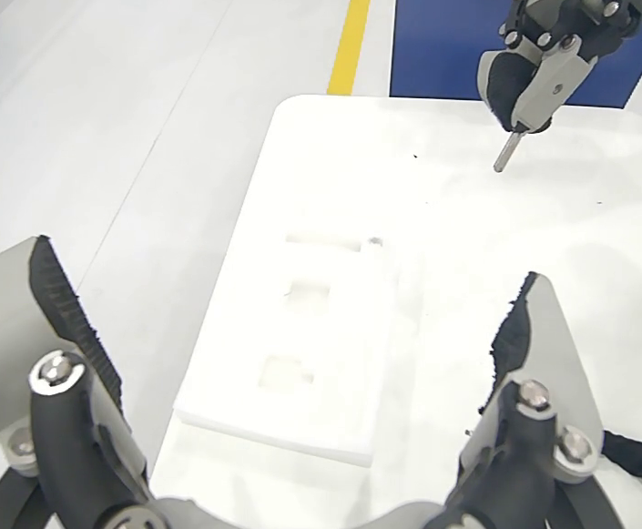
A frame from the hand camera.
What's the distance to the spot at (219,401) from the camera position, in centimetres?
43.5cm.
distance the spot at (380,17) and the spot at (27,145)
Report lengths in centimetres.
164.6cm.
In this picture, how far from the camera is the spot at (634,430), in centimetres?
43.5cm.
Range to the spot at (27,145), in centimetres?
166.7cm.
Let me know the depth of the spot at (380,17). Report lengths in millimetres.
1994mm.
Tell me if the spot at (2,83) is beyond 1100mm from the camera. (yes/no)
Yes.
